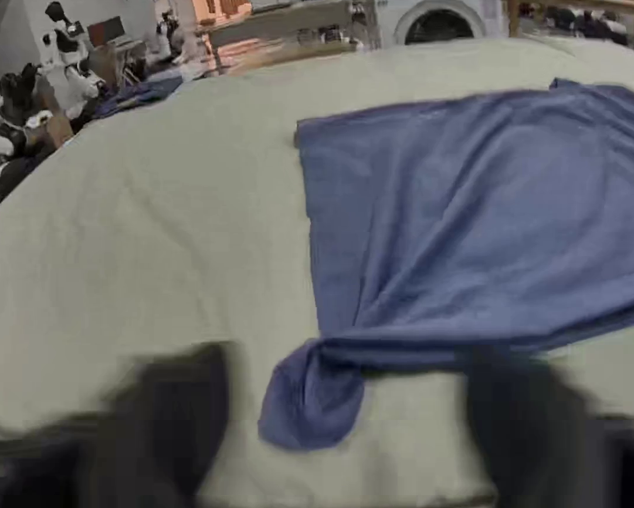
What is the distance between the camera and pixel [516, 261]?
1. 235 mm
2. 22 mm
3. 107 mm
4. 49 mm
1. 235 mm
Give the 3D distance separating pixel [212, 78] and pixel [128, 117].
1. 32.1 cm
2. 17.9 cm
1. 32.1 cm
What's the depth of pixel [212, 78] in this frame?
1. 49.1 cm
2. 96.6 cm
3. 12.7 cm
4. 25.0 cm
2. 96.6 cm
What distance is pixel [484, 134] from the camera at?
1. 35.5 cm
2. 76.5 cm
1. 35.5 cm
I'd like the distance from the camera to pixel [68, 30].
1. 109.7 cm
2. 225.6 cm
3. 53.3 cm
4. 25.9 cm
2. 225.6 cm
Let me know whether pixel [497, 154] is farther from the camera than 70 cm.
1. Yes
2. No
2. No
